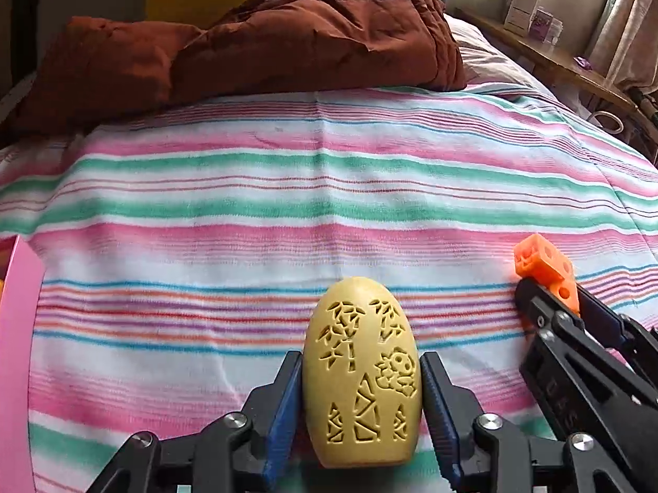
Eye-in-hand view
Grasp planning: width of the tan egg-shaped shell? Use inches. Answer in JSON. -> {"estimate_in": 1.6}
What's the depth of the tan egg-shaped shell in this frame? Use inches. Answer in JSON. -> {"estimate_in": 3.9}
